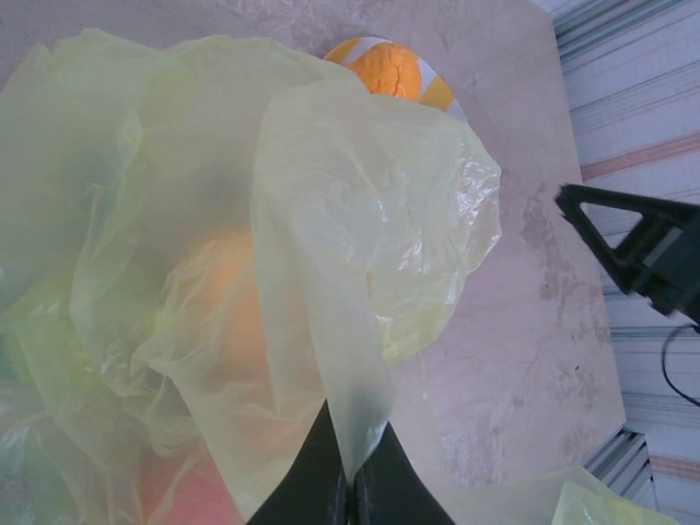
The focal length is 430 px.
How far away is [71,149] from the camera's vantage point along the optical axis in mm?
238

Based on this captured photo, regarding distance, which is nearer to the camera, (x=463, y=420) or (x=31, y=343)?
(x=31, y=343)

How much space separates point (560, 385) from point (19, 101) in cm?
63.0

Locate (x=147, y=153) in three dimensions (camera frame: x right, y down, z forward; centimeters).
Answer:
(-12.2, -6.5, 26.0)

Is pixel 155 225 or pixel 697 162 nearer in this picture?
pixel 155 225

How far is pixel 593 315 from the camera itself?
26.34 inches

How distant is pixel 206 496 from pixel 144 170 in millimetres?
197

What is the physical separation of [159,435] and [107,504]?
0.039 meters

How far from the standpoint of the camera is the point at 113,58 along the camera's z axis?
0.261 metres

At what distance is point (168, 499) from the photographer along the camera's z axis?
235 millimetres

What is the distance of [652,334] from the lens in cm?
71.0

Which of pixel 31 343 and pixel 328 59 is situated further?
pixel 328 59

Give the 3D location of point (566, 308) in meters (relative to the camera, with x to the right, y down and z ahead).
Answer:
(0.318, 0.071, 0.611)

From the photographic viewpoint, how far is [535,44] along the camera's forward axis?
2.221ft

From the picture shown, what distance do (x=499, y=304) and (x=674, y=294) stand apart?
0.240 meters

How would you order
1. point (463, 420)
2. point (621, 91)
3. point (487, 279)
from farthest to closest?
point (621, 91)
point (487, 279)
point (463, 420)

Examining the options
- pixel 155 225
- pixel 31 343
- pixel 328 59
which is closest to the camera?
pixel 31 343

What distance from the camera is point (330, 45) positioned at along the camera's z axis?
0.387m

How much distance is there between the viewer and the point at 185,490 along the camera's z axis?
9.45 inches

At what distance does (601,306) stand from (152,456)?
698mm

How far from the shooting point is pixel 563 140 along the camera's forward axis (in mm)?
695

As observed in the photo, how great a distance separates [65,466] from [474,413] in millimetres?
363

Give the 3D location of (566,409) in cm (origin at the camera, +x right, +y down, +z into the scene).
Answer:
(29.6, 20.1, 56.7)
